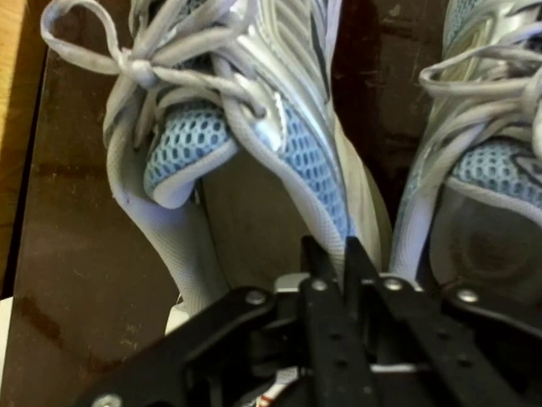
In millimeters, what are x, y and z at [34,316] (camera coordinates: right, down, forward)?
(-197, 94, 366)

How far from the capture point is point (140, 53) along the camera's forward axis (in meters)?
0.140

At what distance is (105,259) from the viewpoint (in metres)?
0.340

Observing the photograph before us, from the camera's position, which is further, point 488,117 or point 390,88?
point 390,88

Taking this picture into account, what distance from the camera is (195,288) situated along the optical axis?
18.6 centimetres

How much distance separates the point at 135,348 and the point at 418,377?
0.286 metres

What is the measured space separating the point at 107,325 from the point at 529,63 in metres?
0.316

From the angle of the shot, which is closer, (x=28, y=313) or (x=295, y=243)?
(x=295, y=243)

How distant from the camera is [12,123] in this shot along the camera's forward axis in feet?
1.281

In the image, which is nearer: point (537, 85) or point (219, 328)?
point (219, 328)

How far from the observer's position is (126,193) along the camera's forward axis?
0.525ft

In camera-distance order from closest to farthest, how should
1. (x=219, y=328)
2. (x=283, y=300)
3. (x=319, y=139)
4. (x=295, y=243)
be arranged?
(x=219, y=328)
(x=283, y=300)
(x=319, y=139)
(x=295, y=243)

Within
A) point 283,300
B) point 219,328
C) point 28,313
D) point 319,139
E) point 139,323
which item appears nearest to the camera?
point 219,328

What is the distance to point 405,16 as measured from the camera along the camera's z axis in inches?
10.43

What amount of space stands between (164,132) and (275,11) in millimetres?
57

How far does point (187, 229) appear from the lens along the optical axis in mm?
180

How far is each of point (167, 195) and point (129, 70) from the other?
0.136 ft

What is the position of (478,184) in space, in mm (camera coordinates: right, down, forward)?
(72, -6, 160)

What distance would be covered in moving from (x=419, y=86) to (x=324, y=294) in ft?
0.600

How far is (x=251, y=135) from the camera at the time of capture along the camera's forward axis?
139 mm

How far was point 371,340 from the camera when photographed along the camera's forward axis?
130mm

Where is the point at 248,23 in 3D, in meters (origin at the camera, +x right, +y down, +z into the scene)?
(-0.007, -0.057, 0.144)

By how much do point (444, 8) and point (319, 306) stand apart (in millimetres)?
213
